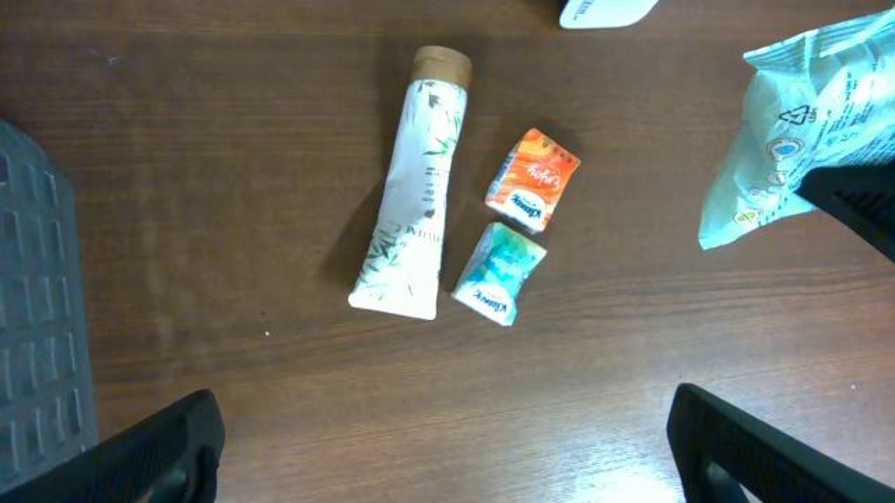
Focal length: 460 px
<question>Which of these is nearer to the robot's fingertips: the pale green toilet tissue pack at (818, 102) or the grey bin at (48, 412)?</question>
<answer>the pale green toilet tissue pack</answer>
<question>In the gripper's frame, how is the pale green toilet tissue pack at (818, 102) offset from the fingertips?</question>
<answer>right: 5.7 inches, up: 1.9 inches, forward: 4.4 inches</answer>
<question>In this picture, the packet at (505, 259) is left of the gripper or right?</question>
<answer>right</answer>
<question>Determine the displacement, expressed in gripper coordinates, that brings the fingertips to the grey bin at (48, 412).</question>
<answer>left: 9.2 inches, down: 5.0 inches, forward: 4.9 inches</answer>
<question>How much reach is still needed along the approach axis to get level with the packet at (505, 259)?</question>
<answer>10.0 inches</answer>
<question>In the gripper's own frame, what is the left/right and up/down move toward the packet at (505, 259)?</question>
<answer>right: 1.8 inches, down: 3.7 inches</answer>
